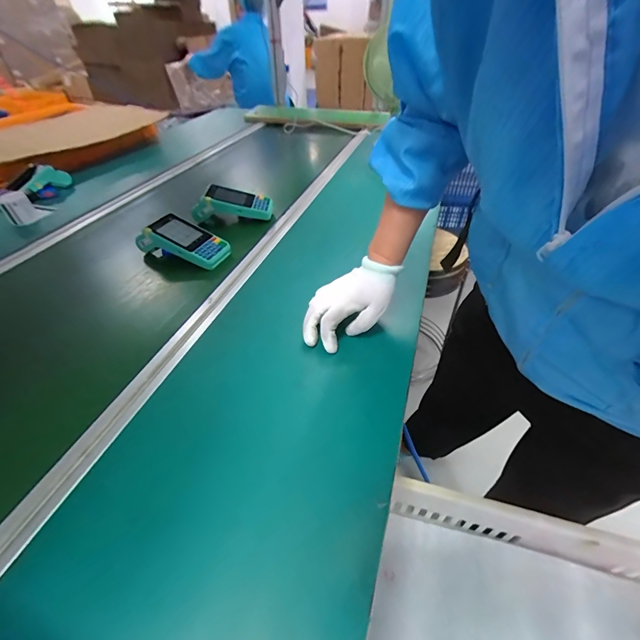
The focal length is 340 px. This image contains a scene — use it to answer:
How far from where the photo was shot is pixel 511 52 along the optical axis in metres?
0.18

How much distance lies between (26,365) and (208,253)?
43.3cm

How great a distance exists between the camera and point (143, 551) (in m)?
0.32

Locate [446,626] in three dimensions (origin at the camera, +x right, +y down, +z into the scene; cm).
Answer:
(17.4, 41.9, 45.8)

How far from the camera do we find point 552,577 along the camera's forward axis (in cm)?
47.5

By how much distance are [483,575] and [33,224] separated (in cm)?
108.3

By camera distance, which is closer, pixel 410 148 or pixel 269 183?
pixel 410 148

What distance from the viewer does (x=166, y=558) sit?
0.32 meters

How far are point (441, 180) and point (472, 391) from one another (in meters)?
0.56

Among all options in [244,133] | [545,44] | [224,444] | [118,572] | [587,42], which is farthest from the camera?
[244,133]

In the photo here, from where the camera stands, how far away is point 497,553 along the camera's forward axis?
504 mm

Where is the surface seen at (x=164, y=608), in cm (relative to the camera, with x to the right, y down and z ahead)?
(-13.6, 25.2, 29.3)

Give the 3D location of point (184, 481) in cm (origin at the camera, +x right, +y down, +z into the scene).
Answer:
(-14.6, 17.4, 36.1)

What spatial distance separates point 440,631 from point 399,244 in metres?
0.53

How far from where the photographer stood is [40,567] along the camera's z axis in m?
0.29

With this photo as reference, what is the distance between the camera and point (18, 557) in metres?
0.29

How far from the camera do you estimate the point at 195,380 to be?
439 mm

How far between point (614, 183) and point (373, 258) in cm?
31.5

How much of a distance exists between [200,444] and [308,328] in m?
0.20

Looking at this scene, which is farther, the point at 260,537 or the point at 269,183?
the point at 269,183

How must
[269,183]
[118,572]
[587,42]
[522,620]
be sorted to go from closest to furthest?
1. [587,42]
2. [118,572]
3. [522,620]
4. [269,183]

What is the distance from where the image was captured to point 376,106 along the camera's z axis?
1484mm
